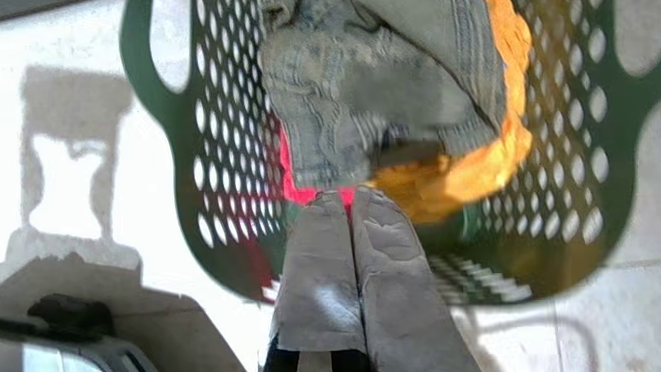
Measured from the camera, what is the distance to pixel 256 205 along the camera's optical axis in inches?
19.13

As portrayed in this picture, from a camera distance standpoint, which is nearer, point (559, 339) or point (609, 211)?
point (609, 211)

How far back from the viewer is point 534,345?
2.066ft

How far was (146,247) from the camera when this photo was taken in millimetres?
660

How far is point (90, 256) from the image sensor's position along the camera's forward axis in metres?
0.66

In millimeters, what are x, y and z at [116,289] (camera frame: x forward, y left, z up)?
(654, 265, -128)

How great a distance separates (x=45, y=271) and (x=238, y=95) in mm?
382

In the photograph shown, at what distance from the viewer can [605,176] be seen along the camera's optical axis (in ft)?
1.20

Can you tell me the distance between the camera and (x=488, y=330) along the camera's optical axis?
633 mm

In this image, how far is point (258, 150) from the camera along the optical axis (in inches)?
19.89

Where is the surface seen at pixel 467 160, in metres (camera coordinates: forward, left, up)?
(0.486, -0.121, 0.022)

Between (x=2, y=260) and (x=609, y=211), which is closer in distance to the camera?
(x=609, y=211)

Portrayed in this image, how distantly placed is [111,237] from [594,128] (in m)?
0.54

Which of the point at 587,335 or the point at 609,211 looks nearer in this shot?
the point at 609,211

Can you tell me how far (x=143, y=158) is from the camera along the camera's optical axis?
673mm

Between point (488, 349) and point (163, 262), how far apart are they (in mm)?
404

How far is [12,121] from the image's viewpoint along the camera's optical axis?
68.1cm

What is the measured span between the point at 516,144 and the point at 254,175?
23.2 centimetres

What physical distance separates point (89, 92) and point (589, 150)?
0.58m

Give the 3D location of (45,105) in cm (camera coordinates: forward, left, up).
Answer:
(68.3, 36.3, 10.3)

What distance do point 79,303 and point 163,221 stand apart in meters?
0.14
